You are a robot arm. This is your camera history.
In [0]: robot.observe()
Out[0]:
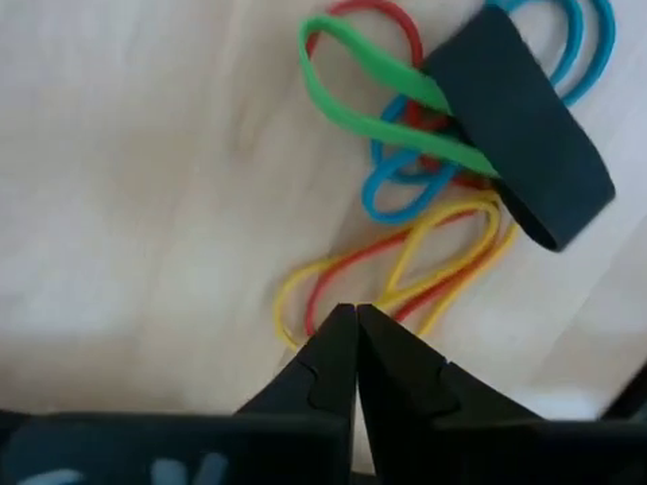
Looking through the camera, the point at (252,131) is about 111 mm away.
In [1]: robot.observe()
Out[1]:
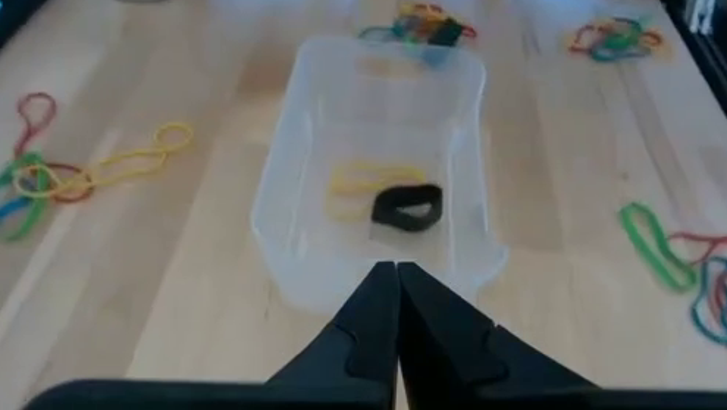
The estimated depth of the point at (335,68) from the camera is 374 mm.
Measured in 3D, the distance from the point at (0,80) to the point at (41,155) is 117 mm.
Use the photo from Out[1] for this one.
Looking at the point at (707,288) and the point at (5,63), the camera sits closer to the point at (707,288).
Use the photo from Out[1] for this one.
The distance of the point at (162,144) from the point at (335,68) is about 157 mm.
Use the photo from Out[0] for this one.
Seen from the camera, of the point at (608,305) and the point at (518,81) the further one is the point at (608,305).
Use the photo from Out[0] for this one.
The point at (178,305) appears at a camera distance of 128 mm.
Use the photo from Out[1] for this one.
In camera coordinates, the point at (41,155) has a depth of 369 mm.
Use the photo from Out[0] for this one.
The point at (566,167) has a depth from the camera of 108 mm.
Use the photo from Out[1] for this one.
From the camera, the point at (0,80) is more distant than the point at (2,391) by 156 mm.
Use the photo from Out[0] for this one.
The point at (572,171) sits 109 mm from the camera.
